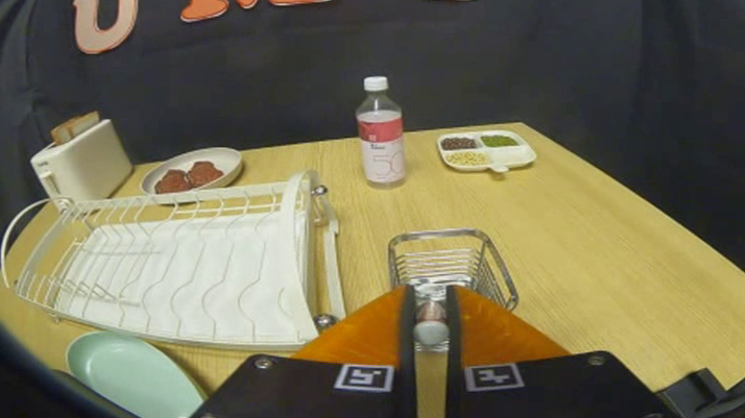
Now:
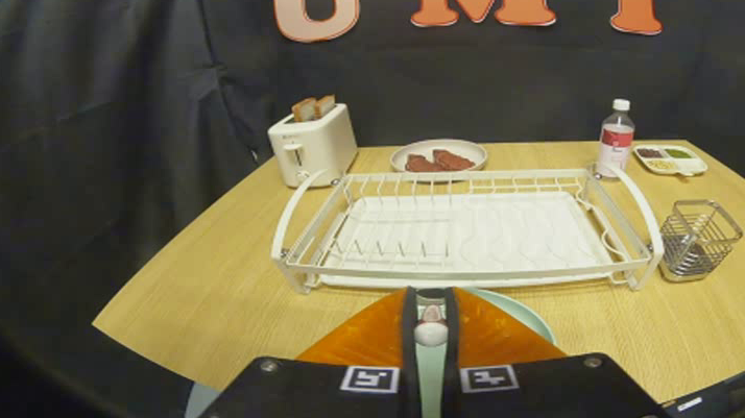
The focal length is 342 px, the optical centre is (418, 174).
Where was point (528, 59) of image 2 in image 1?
[305, 45]
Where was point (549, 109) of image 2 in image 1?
[335, 102]
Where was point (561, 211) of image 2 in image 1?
[297, 234]
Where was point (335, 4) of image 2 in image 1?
[118, 10]
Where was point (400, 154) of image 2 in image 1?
[157, 171]
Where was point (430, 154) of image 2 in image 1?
[189, 168]
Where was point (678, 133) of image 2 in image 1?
[511, 114]
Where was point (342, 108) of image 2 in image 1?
[104, 125]
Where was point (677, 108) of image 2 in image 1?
[509, 84]
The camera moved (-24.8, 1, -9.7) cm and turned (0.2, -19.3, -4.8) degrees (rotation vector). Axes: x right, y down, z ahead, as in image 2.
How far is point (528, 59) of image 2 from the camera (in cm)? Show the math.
In image 1: (305, 45)
Lens distortion: too large to triangulate
Estimated depth: about 74.7 cm
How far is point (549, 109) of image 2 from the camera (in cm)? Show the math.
In image 1: (335, 102)
Lens distortion: too large to triangulate
Estimated depth: about 79.6 cm
